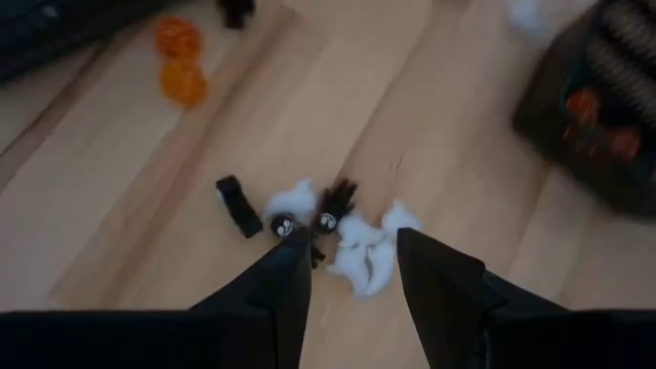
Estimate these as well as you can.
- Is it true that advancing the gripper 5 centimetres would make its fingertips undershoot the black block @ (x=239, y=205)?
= Yes
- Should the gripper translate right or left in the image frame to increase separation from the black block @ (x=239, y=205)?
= right
